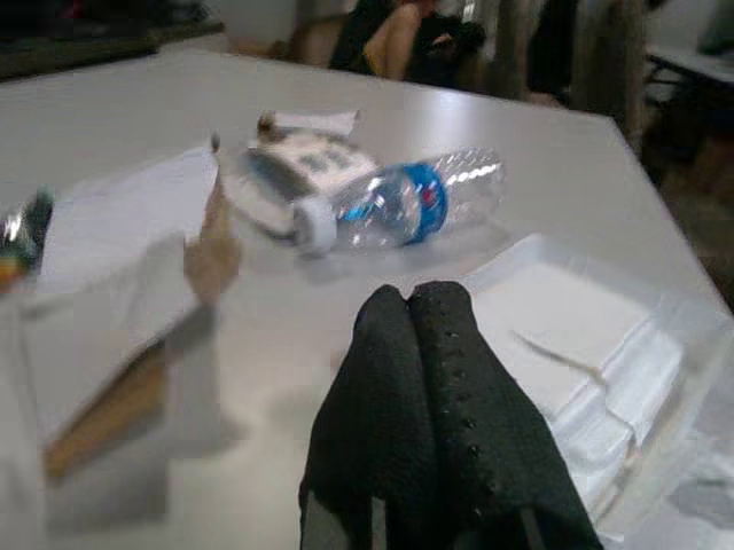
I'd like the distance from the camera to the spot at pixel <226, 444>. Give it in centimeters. About 17.4 centimeters.
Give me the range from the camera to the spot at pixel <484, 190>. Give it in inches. Roughly 13.1 inches.
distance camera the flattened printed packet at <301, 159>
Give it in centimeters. Roughly 32.6 centimeters.
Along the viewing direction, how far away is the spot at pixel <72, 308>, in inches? About 8.2 inches from the camera.
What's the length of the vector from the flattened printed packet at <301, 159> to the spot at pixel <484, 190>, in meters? Just about 0.132 meters.
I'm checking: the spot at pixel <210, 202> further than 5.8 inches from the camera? yes
